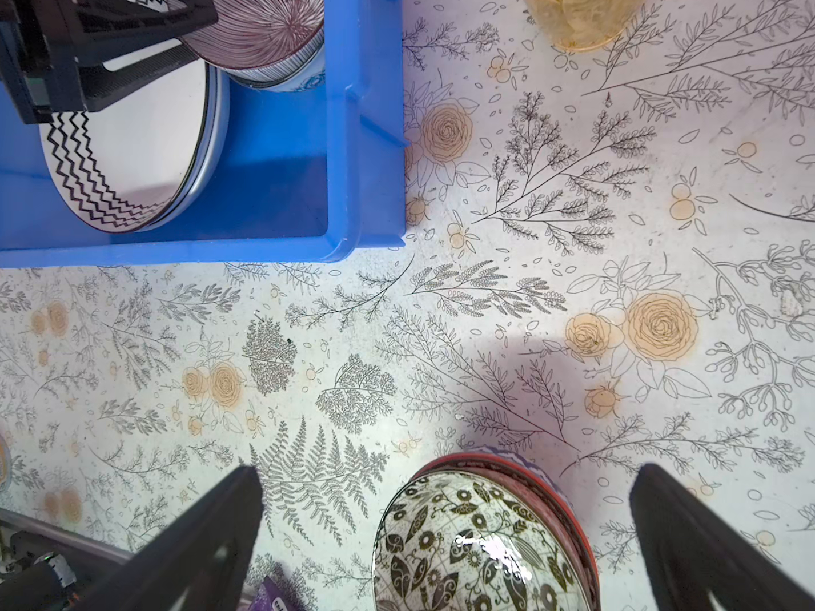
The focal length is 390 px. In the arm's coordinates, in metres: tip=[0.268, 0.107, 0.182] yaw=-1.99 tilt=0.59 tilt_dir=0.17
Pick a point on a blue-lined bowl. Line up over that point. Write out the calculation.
Blue-lined bowl: pixel (290, 75)
Where the gripper would land: (533, 354)
Offset right in the picture ≈ -0.138 m
Offset up in the picture ≈ 0.167 m
Picture right, in the arm's axes = (cos(yaw), sin(yaw)) = (cos(-1.99), sin(-1.99)) = (-0.407, -0.913)
Picture up, in the arm's axes = (-sin(yaw), cos(yaw)) = (0.913, -0.407)
Move = offset right * picture right + offset up * picture up = -0.138 * (-0.407, -0.913) + 0.167 * (0.913, -0.407) = (0.209, 0.058) m
Goal = tip + move = (0.268, 0.107) + (0.209, 0.058) = (0.477, 0.165) m
Distance to move = sqrt(0.209^2 + 0.058^2) = 0.217 m
Lined up to begin with (within 0.02 m)? 0.217 >= 0.02, so no
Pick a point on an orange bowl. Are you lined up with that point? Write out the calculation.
Orange bowl: pixel (574, 523)
Where the gripper would land: (533, 354)
Offset right in the picture ≈ 0.027 m
Offset up in the picture ≈ -0.067 m
Picture right, in the arm's axes = (cos(yaw), sin(yaw)) = (cos(-1.99), sin(-1.99)) = (-0.407, -0.913)
Picture up, in the arm's axes = (-sin(yaw), cos(yaw)) = (0.913, -0.407)
Move = offset right * picture right + offset up * picture up = 0.027 * (-0.407, -0.913) + (-0.067) * (0.913, -0.407) = (-0.072, 0.003) m
Goal = tip + move = (0.268, 0.107) + (-0.072, 0.003) = (0.196, 0.110) m
Distance to move = sqrt((-0.072)^2 + 0.003^2) = 0.072 m
Lined up (within 0.02 m)? 0.072 >= 0.02, so no
